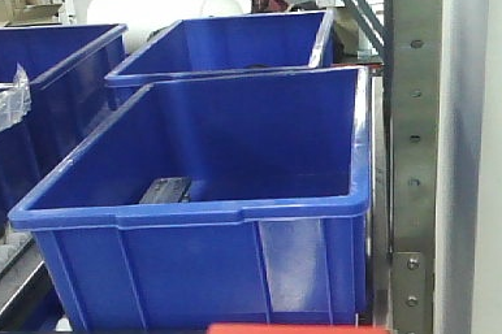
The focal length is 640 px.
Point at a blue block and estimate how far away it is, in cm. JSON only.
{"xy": [264, 247], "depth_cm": 61.2}
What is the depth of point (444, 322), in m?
0.990
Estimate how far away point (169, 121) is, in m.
1.011
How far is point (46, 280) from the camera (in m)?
0.814
